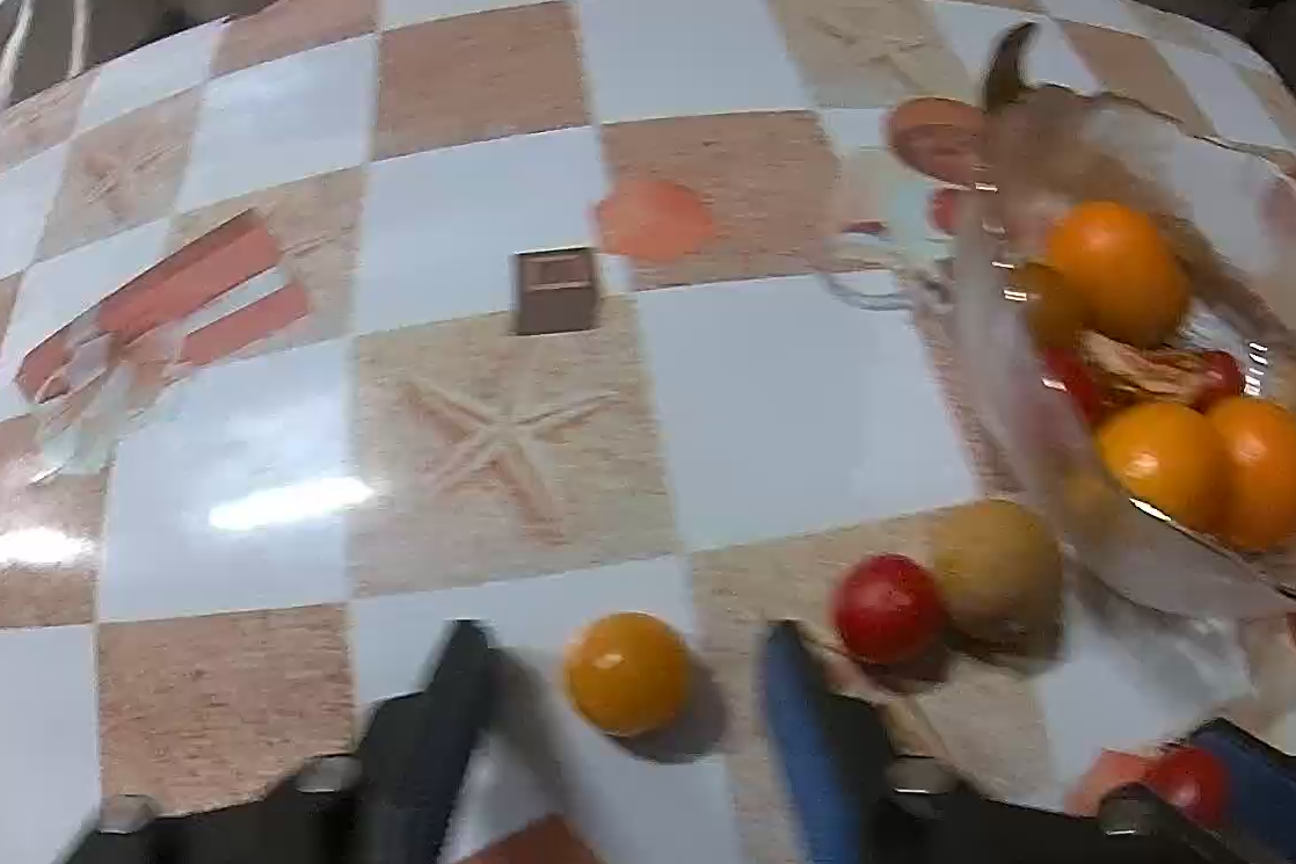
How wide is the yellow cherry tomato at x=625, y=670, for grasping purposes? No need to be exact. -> 2cm
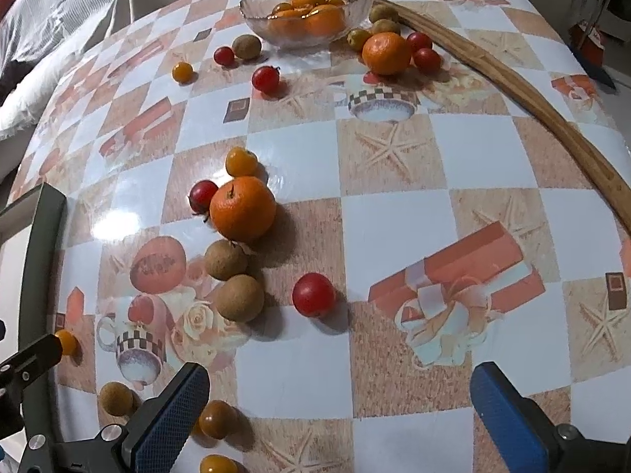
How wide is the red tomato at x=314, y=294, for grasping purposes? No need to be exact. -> 2cm
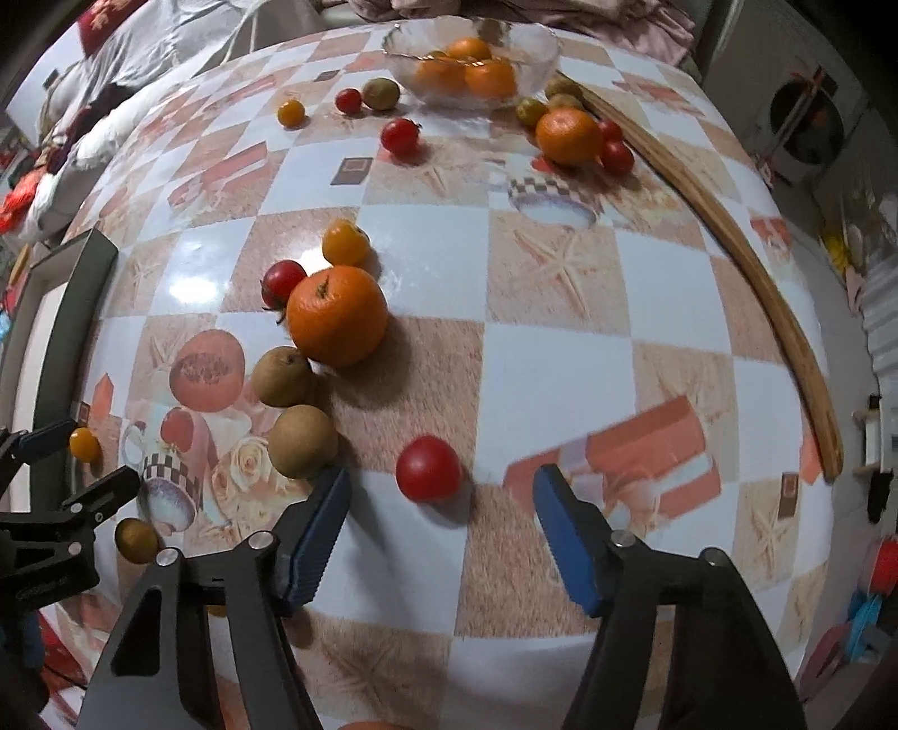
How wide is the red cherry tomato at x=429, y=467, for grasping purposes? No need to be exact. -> 2cm
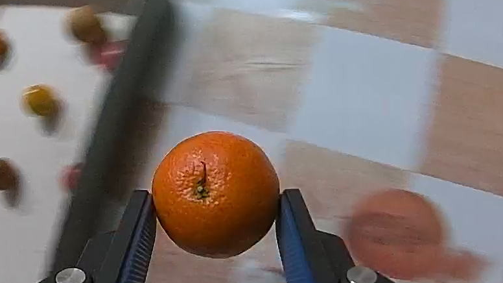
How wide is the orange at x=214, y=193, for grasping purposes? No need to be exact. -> 4cm
